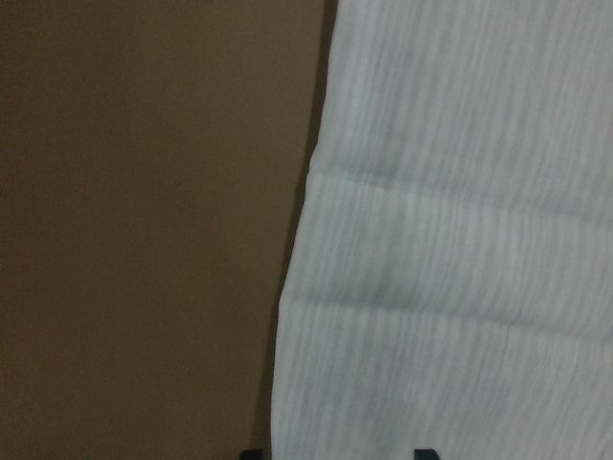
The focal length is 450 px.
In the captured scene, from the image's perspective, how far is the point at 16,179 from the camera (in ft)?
0.46

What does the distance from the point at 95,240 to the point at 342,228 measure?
0.08 meters

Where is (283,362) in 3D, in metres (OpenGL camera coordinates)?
(-0.008, -0.045, -0.154)

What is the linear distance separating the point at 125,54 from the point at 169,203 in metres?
0.05

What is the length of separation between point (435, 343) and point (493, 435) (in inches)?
1.69

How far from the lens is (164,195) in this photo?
0.15 metres

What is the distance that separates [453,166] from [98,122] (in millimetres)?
117

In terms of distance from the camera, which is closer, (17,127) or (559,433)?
(17,127)

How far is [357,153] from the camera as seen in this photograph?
14.7 cm

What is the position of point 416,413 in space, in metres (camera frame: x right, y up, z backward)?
(0.039, -0.065, -0.159)

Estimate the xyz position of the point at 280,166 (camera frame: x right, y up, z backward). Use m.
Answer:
(-0.009, 0.022, -0.148)

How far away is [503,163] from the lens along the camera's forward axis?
0.15 m

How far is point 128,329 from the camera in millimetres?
150

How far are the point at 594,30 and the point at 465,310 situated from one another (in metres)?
0.10

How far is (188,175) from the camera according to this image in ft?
0.48

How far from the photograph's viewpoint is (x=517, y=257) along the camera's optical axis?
0.510ft

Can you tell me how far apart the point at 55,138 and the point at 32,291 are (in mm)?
51

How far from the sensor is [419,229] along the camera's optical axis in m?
0.15

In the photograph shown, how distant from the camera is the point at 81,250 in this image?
146mm
